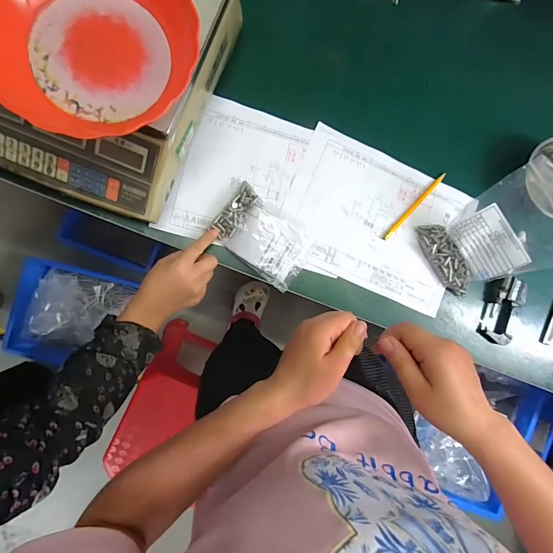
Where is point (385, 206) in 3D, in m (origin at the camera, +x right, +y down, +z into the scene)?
(0.173, -0.110, 0.524)

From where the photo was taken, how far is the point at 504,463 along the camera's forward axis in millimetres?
267

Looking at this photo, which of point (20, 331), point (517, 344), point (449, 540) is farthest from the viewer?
point (20, 331)

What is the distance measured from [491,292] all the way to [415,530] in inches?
17.80

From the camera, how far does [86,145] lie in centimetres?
40.3

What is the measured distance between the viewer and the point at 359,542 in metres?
0.175

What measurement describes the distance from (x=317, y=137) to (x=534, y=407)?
0.912 m

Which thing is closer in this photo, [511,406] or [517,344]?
[517,344]

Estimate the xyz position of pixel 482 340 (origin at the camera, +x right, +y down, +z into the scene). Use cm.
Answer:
(33.7, 10.4, 54.1)

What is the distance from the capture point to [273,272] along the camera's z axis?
475 mm

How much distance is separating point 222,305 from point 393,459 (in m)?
0.932

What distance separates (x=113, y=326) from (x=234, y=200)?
9.25 inches

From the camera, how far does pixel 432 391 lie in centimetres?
28.1

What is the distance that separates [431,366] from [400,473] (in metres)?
0.098

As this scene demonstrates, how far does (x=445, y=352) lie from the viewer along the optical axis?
0.290 meters

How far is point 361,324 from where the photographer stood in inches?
12.49

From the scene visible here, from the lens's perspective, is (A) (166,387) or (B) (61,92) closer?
(B) (61,92)

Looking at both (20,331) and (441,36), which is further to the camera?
(20,331)

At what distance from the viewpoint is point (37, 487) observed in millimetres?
342

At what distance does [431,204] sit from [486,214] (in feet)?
0.278

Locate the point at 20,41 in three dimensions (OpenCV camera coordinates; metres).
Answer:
(-0.264, -0.243, 0.342)

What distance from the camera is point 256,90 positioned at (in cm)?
52.6

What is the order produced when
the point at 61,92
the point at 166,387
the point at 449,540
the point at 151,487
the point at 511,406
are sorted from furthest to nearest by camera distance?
the point at 511,406, the point at 166,387, the point at 61,92, the point at 151,487, the point at 449,540
